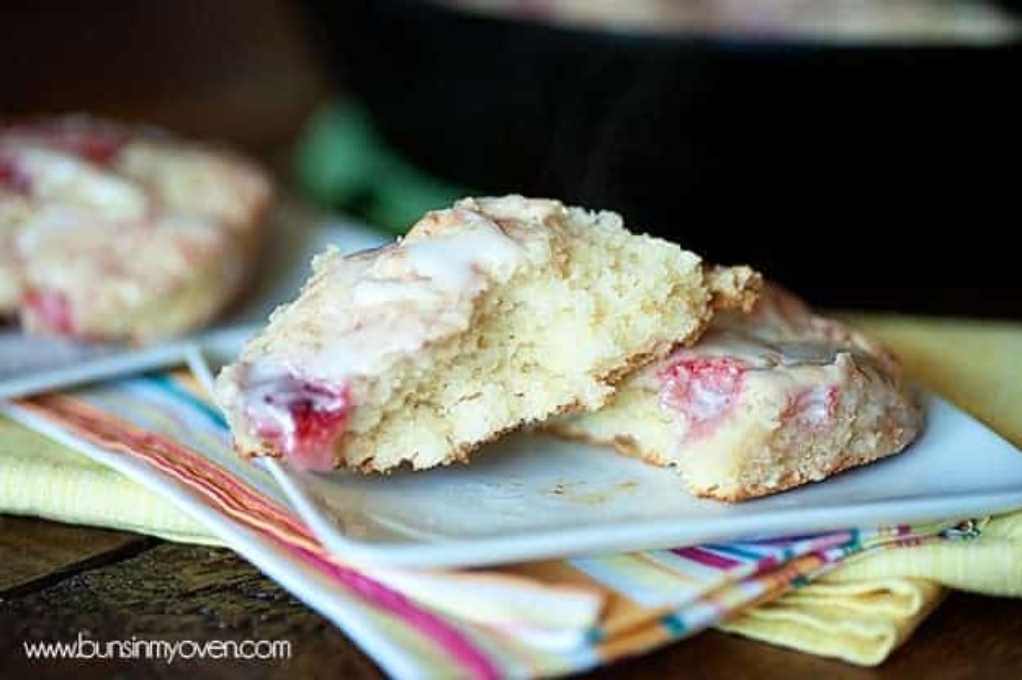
> What's the camera's distance to the surface at (470, 216), in cm? A rough figure will do. Answer in JSON.
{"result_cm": 35}
> From the viewpoint of this shot, is the strawberry biscuit at (463, 334) under 80 cm away? Answer in JSON.
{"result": true}
> In this picture, how far from the camera is the strawberry piece at (301, 419), in cm? A rough figure will do. Answer in JSON.
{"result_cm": 33}
> Please report the distance between the lens and the surface at (345, 473). [cm] A rough figure will do. Answer in JSON.
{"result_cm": 35}
> From this vantage point, how far off is the surface at (839, 409), in cm? A rough figure will do. Answer in JSON.
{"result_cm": 35}
> Estimate the real-world distance between the strawberry biscuit at (463, 334) and the strawberry piece at (301, 419). [cm] A rough figure will do. Answer in JSON.
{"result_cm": 3}
> Give me the depth of the surface at (638, 447). [cm] A rough figure will do. Answer in JSON.
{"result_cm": 36}
